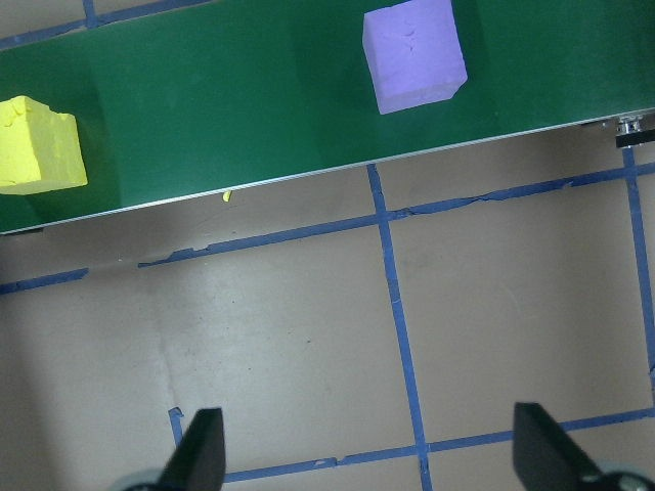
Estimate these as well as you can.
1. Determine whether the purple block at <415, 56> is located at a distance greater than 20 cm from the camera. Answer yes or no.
yes
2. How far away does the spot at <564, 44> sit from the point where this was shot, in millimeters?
378 mm
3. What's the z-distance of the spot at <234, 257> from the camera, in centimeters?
48.0 cm
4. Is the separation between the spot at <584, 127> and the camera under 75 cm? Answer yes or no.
yes
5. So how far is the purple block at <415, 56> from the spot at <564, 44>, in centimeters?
13.3 cm
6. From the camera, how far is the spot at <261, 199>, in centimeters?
47.3 cm
